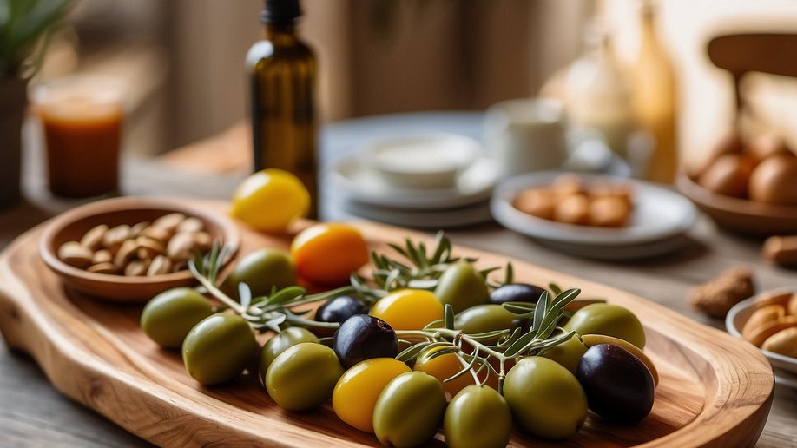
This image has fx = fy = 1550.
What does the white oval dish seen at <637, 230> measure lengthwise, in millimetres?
about 133 mm
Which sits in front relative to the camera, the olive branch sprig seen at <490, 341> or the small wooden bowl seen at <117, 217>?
the olive branch sprig
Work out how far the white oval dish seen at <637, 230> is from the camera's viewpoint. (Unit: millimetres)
about 1011 mm
